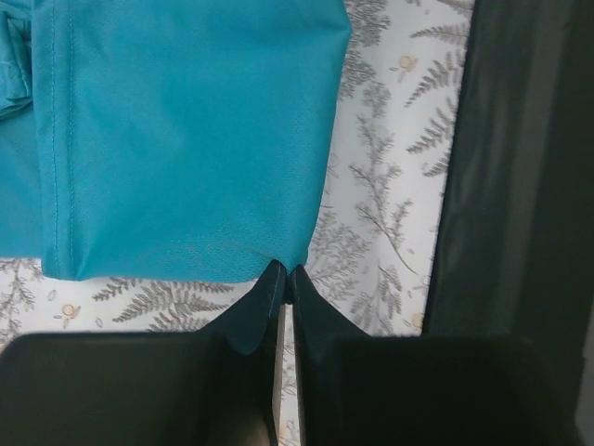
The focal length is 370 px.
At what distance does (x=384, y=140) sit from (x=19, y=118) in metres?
0.23

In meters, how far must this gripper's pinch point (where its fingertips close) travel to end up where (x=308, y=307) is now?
0.06

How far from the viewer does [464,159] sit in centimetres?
24.3

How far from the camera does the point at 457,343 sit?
0.03 meters

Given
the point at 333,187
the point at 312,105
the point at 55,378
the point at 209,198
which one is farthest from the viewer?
the point at 333,187

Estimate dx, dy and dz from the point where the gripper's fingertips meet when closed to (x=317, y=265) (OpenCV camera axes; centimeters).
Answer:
(2.0, 0.8, 9.7)

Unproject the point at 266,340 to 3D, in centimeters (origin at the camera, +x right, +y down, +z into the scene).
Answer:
(-0.5, 2.3, 7.5)

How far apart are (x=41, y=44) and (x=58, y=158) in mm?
62

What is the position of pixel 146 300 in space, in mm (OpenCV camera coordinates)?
(-96, 50, 242)

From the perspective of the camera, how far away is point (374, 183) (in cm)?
24.1

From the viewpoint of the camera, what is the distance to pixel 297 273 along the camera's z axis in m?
0.13

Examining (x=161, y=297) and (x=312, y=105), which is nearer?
(x=312, y=105)

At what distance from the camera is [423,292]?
0.25 metres

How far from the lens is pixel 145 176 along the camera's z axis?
0.667ft

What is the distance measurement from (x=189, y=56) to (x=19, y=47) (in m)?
0.10

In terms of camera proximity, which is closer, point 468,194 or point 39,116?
point 39,116

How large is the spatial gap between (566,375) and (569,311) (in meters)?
0.05

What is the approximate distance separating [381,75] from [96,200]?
19.1 centimetres

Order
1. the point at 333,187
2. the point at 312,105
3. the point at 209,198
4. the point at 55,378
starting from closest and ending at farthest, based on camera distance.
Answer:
1. the point at 55,378
2. the point at 312,105
3. the point at 209,198
4. the point at 333,187

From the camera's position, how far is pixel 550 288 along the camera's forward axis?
0.851ft

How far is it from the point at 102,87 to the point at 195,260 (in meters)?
0.11

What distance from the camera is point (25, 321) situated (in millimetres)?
239

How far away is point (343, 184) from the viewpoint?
0.24 meters

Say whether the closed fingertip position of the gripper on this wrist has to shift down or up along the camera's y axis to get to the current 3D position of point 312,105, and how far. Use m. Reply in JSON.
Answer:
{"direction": "up", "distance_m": 0.073}

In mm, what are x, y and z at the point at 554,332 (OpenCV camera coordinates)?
(195, 78, 264)

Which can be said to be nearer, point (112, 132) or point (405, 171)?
point (112, 132)

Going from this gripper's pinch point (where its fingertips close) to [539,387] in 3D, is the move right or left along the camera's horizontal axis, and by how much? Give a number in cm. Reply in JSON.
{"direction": "right", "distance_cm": 2.2}
